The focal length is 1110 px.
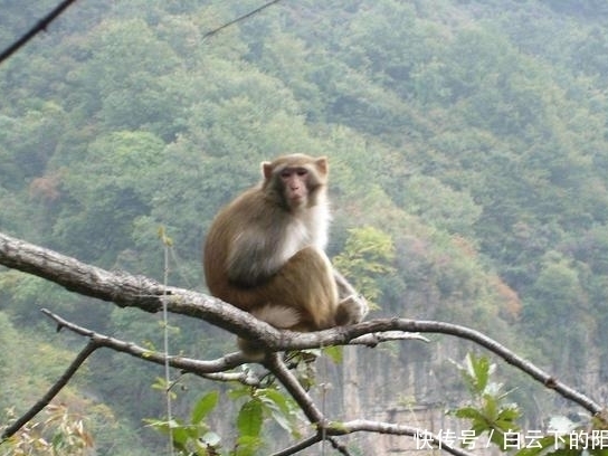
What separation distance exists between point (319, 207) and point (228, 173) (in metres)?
37.5

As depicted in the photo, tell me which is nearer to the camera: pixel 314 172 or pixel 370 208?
pixel 314 172

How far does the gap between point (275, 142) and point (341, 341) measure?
138 ft

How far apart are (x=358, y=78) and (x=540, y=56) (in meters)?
12.4

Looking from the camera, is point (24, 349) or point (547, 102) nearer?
point (24, 349)

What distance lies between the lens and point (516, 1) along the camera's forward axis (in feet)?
210

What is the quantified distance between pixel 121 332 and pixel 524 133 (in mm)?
26383

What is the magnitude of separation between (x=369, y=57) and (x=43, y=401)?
53.8m

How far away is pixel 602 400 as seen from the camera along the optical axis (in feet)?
121

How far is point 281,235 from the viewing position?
13.7ft

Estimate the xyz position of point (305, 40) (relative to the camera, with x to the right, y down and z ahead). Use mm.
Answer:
(84, -9467, 56073)

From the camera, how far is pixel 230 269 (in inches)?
158

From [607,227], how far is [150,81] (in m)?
20.8

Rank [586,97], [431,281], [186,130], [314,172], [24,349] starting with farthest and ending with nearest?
[586,97]
[186,130]
[431,281]
[24,349]
[314,172]

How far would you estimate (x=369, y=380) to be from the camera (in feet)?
110

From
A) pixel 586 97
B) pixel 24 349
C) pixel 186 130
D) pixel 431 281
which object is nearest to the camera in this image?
pixel 24 349

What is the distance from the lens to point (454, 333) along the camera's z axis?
8.61 ft

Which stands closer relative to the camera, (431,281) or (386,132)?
(431,281)

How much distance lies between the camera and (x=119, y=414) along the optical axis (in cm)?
3253

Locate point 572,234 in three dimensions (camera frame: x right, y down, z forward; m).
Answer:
(11.60, 0.27, 48.06)

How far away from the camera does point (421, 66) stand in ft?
182

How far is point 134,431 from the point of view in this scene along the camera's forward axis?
31200 mm

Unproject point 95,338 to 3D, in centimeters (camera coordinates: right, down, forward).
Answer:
(-48, 25, 252)
